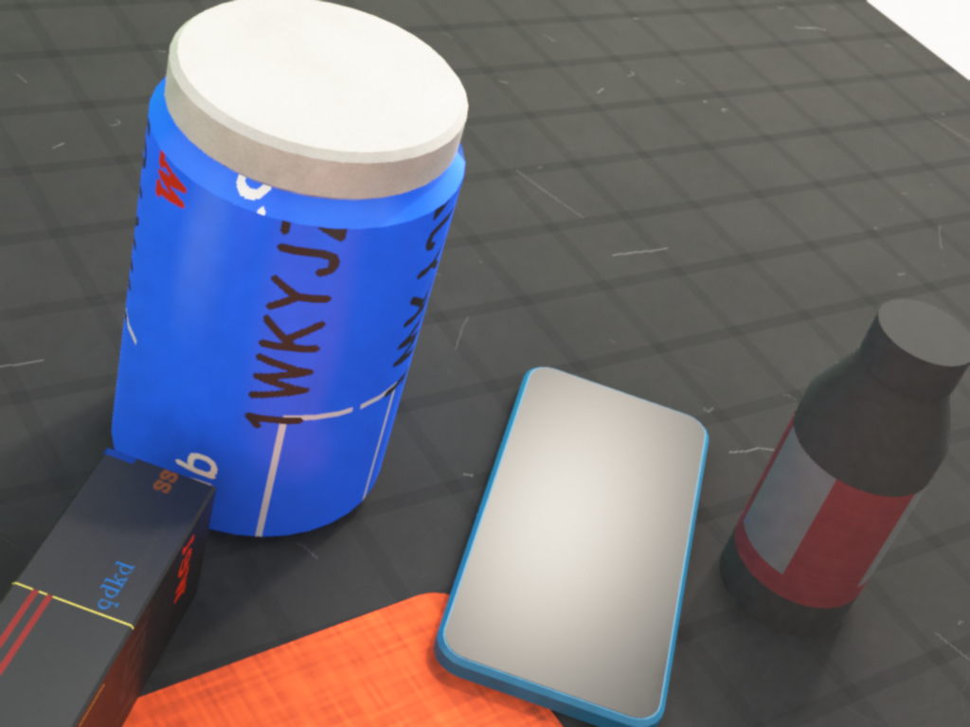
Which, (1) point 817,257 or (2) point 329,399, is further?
(1) point 817,257

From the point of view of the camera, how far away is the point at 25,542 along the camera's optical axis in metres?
0.43

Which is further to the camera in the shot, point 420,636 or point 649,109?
point 649,109

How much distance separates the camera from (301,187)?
14.58 inches

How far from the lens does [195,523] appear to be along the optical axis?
0.39 meters

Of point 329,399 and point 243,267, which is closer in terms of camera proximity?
point 243,267

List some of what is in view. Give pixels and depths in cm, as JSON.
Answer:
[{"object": "jar", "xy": [284, 255], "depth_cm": 38.0}, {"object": "bottle", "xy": [847, 471], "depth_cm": 43.7}]

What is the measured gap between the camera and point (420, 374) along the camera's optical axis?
1.751ft

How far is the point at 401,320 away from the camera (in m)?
0.41

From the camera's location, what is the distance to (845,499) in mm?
442

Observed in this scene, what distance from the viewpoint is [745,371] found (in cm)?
58.4

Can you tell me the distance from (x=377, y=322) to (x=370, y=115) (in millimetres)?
58

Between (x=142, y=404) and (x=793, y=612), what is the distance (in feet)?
0.71

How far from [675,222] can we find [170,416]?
0.982ft

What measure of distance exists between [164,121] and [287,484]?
11.4 centimetres

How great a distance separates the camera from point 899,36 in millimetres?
873

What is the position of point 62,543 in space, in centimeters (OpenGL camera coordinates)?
(-10.8, -4.6, -37.6)

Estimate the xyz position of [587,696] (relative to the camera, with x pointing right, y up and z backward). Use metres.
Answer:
(0.030, -0.097, -0.430)
